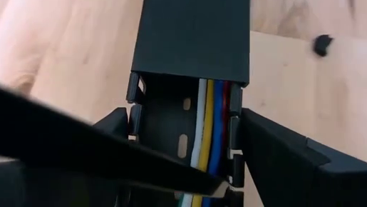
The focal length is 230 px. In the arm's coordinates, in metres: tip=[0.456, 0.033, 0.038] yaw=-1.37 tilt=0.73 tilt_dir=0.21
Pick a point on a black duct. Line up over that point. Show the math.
Black duct: at (193, 14)
Going straight down, the gripper lands at: (186, 121)
Offset right in the image ≈ 0.003 m
Offset up in the image ≈ 0.043 m
Image right, in the arm's axes = (cos(yaw), sin(yaw)) = (cos(-1.37), sin(-1.37)) = (0.199, -0.980)
Image up, in the arm's axes = (-sin(yaw), cos(yaw)) = (0.980, 0.199)
Move = offset right * image right + offset up * image up = 0.003 * (0.199, -0.980) + 0.043 * (0.980, 0.199) = (0.043, 0.006) m
Target = tip + move = (0.456, 0.033) + (0.043, 0.006) = (0.499, 0.039) m
Length of the move = sqrt(0.043^2 + 0.006^2) = 0.043 m
Lined up to begin with (within 0.02 m)? 0.043 >= 0.02, so no
